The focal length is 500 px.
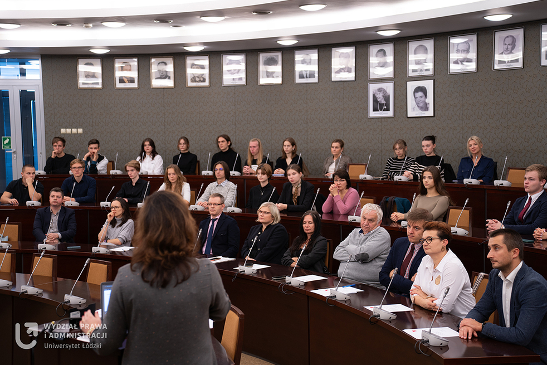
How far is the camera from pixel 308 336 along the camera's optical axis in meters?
3.41

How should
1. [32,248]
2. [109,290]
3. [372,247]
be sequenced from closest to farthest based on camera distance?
1. [109,290]
2. [372,247]
3. [32,248]

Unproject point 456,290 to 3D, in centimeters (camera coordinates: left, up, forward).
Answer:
(-105, -62, 289)

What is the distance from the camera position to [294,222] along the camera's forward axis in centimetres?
580

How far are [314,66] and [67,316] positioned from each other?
6.56 m

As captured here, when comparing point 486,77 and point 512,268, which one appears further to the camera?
point 486,77

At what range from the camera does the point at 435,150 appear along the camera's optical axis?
7.83m

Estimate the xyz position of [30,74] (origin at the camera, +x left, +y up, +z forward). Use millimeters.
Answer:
(4559, 2016, 9437)

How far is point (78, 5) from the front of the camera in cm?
744

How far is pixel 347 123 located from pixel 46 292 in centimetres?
612

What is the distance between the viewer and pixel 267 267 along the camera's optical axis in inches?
159

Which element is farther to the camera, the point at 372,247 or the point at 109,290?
the point at 372,247

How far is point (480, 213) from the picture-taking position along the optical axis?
5.99 m

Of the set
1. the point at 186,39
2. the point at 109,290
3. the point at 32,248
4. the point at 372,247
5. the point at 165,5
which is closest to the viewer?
the point at 109,290

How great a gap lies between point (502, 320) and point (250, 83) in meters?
7.10

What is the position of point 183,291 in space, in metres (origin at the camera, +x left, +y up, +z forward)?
(0.29, -0.35, 1.62)

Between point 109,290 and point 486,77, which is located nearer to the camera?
point 109,290

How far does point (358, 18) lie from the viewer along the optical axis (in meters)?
7.21

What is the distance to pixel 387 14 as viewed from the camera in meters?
6.95

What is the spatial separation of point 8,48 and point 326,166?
18.5 ft

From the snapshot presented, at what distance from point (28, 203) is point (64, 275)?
6.96 feet

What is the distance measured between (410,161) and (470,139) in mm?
859

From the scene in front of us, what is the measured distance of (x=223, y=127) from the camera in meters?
9.27
